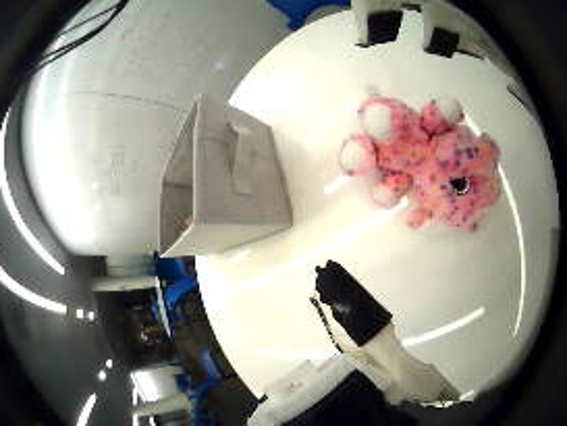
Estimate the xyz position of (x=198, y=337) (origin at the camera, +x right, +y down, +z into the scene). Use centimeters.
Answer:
(-182.6, 271.9, 247.8)

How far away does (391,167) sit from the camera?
132 millimetres

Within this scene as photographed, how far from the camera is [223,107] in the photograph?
0.220 metres

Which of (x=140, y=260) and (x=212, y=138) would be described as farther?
(x=140, y=260)

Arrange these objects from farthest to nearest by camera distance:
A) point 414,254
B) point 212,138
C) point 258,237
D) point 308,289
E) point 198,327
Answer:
point 198,327 > point 258,237 > point 308,289 > point 212,138 > point 414,254

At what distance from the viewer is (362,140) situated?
13.0 centimetres

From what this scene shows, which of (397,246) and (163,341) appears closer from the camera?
(397,246)

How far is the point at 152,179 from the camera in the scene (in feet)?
5.478

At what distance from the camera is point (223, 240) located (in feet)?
0.800

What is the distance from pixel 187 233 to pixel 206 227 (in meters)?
0.026

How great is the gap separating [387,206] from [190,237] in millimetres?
236

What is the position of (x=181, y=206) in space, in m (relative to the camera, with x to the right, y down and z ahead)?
(-0.302, -0.022, 0.410)

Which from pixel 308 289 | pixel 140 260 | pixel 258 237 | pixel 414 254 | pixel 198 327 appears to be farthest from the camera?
pixel 140 260

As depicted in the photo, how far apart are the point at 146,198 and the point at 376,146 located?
2767 millimetres

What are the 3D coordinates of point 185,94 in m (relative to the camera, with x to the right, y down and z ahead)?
(-0.877, -1.123, 1.071)

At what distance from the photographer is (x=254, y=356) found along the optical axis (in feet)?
0.961

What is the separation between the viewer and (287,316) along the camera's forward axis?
24.7 cm

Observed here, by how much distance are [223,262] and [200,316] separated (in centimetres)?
291.6

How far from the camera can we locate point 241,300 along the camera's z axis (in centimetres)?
33.7

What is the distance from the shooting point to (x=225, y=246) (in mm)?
318

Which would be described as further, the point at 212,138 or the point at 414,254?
the point at 212,138

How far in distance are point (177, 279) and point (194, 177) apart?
1965 millimetres

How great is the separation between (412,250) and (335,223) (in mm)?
103
